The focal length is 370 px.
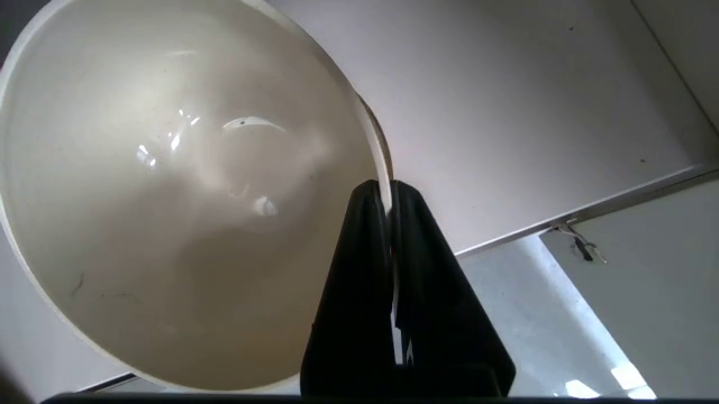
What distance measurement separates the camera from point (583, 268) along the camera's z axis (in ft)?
1.288

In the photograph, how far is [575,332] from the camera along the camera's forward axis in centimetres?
54.9

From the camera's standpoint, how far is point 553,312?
56.0 cm

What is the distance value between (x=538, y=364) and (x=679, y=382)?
8.90 inches

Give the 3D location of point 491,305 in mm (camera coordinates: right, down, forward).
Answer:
(214, 167, 585)

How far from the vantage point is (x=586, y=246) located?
350 millimetres

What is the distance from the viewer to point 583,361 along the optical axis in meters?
0.541

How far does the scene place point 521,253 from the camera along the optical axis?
585 millimetres

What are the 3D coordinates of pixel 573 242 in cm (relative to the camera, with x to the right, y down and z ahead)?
(22.4, 4.3, 37.8)

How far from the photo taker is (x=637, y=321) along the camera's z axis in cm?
34.9

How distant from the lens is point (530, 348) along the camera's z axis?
0.560m

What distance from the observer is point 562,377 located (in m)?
0.544

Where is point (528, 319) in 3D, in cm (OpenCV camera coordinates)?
(26.5, 18.3, 56.7)
